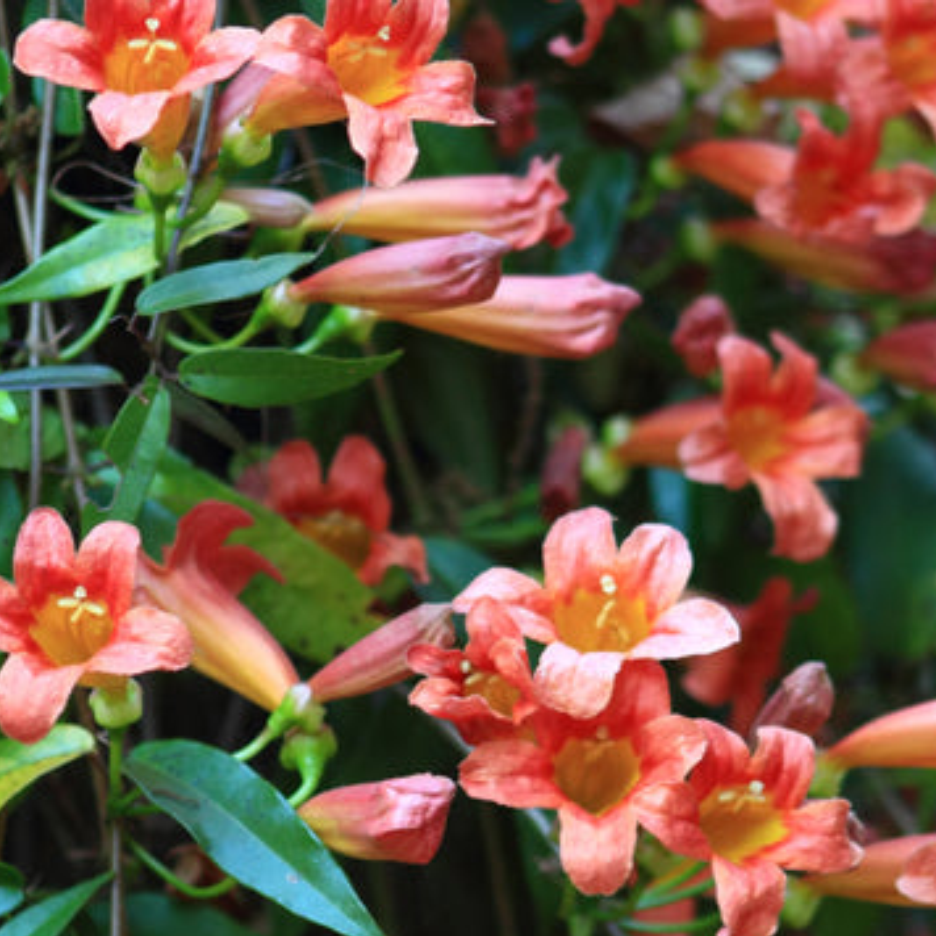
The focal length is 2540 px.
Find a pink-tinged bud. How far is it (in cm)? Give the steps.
Pixel: (453, 209)
Endpoints: (306, 216), (566, 198)
Span in the image = √((566 − 306)² + (216 − 198)²) = 261 px
Actual span ≈ 4.4 cm
Distance = focal length × actual span ÷ span in the image = 2540 × 4.4 ÷ 261 = 42.8 cm
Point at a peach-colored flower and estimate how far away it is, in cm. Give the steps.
Pixel: (603, 608)
Endpoints: (458, 611), (721, 606)
Span in the image = √((721 − 458)² + (611 − 606)²) = 263 px
Actual span ≈ 4.1 cm
Distance = focal length × actual span ÷ span in the image = 2540 × 4.1 ÷ 263 = 39.6 cm
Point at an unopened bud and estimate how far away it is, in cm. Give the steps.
Pixel: (800, 700)
Endpoints: (753, 729), (829, 677)
Span in the image = √((829 − 753)² + (729 − 677)²) = 92 px
Actual span ≈ 1.5 cm
Distance = focal length × actual span ÷ span in the image = 2540 × 1.5 ÷ 92 = 41.4 cm
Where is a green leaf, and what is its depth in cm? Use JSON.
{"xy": [253, 834], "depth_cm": 37.9}
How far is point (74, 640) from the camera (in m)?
0.385
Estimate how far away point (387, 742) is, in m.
0.457
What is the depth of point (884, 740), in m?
0.440
